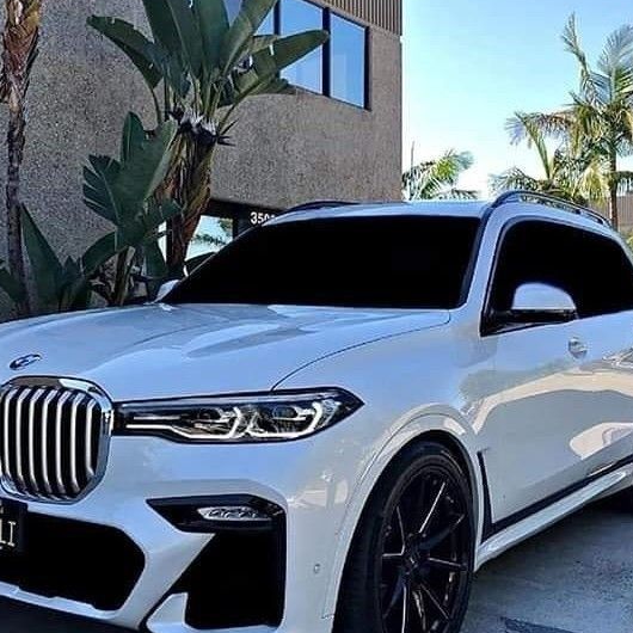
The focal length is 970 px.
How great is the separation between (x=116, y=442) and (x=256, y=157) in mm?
10299

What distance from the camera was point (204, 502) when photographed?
9.29ft

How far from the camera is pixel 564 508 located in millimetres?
4606

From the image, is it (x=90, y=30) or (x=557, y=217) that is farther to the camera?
(x=90, y=30)

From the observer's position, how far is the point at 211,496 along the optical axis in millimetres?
2834

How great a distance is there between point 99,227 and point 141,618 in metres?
8.06

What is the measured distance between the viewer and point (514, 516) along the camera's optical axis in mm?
4063

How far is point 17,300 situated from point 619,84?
47.9 ft

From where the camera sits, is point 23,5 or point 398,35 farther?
point 398,35

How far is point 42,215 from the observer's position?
988 centimetres

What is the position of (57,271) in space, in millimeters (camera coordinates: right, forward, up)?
(-2172, 8072, 376)

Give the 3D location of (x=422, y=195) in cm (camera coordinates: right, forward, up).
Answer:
(266, 2443, 305)

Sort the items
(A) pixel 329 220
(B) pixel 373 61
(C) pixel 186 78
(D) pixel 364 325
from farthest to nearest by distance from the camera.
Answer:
(B) pixel 373 61 > (C) pixel 186 78 > (A) pixel 329 220 > (D) pixel 364 325

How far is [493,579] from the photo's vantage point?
465 centimetres

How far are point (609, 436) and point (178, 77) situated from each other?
5542 mm

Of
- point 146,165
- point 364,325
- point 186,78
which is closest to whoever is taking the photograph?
point 364,325

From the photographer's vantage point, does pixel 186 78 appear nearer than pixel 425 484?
No

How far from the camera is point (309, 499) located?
2.87 meters

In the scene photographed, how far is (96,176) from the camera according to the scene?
8407 mm

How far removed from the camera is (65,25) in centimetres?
1014

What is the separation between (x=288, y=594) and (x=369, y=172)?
13.0m

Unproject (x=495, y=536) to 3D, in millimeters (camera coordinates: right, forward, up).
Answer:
(709, 3896, -876)

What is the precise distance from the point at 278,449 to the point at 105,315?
4.31ft
